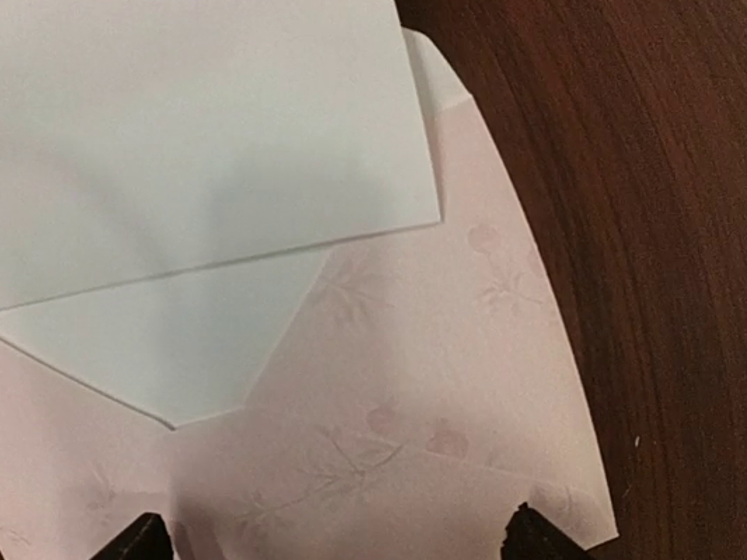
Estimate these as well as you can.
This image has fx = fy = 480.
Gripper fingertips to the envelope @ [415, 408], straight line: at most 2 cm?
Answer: no
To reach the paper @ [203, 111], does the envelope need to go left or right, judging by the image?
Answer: left
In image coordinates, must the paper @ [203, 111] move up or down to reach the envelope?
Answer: down
